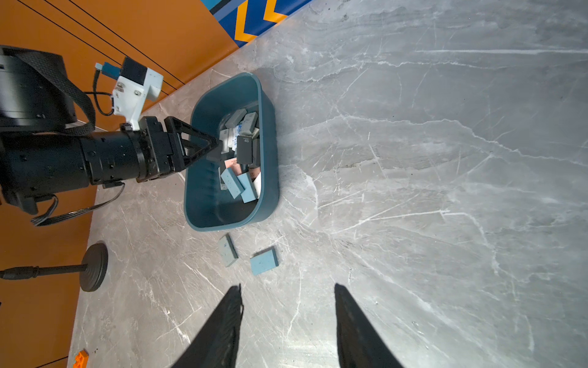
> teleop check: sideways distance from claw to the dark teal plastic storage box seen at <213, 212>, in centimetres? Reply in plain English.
The left/right displacement of the dark teal plastic storage box seen at <213, 212> relative to the tool tip is 14.2 cm to the left.
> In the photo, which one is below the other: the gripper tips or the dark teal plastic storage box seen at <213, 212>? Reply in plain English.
The gripper tips appear below the dark teal plastic storage box seen at <213, 212> in the photo.
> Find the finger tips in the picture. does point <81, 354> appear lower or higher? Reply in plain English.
In the picture, point <81, 354> appears lower than the finger tips.
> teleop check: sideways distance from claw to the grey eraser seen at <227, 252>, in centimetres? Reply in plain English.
The left/right displacement of the grey eraser seen at <227, 252> relative to the tool tip is 10.6 cm to the left.
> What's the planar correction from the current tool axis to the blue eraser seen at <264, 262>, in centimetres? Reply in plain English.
In the gripper's frame, pointing the fingers straight at the blue eraser seen at <264, 262> calls for a shift of 3.8 cm to the left and 16.2 cm down.
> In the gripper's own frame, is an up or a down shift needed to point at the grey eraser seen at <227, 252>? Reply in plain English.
To aim directly at the grey eraser seen at <227, 252>, the end effector must shift, in its own frame, down.
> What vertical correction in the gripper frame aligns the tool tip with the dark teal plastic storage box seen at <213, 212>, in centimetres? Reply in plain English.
The TCP, moving up or down in the gripper's frame to center on the dark teal plastic storage box seen at <213, 212>, needs to go 13.7 cm down.
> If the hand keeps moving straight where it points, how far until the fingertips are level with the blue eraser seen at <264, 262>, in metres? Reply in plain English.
The along-axis distance from the fingertips to the blue eraser seen at <264, 262> works out to 0.170 m.
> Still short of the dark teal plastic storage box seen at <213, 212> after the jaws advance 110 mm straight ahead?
Yes
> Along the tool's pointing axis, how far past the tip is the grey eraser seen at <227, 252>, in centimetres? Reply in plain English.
The grey eraser seen at <227, 252> lies ahead of the gripper tips, along the gripper axis, by 20.4 cm.
